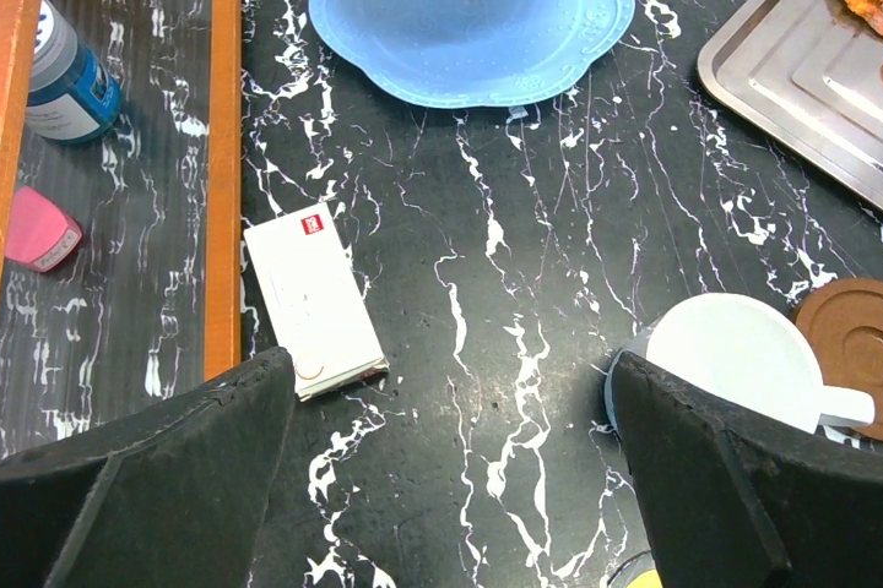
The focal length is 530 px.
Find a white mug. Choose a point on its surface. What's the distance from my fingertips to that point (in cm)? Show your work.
Where the fingertips would meet: pixel (451, 362), depth ~ 14.9 cm
White mug: pixel (724, 342), depth ~ 27.5 cm
Forward = object depth - fingertip depth = 27.5 - 14.9 = 12.6 cm
Right of the fingertips ~ 14.0 cm
Down from the fingertips ~ 0.5 cm
Total distance = sqrt(forward**2 + right**2 + down**2) = sqrt(12.6**2 + 14.0**2 + 0.5**2) = 18.8 cm
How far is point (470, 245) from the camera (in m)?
0.370
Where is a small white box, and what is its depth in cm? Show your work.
Position in the image: (308, 287)
Edge pixels: (270, 317), (356, 285)
Span in the image = sqrt((356 - 270)**2 + (317 - 285)**2) = 92 px
Physical span ~ 5.4 cm
Depth = focal length * physical span / span in the image = 530 * 5.4 / 92 = 31.1 cm
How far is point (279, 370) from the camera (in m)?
0.137
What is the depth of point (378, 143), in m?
0.394
